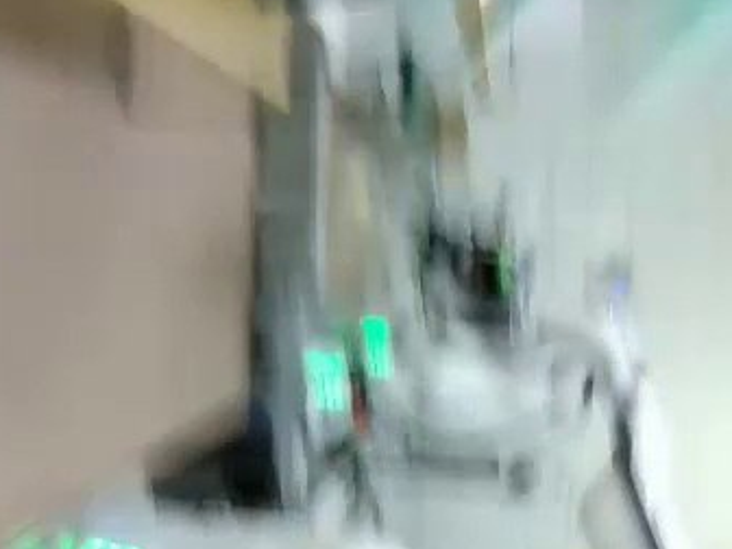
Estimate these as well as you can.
the surface at [515, 140] z distance from camera: 3.29 m.
the surface at [18, 70] z-depth: 0.57 m.
spatial distance the surface at [515, 140] to the surface at [18, 70]: 2.89 m.
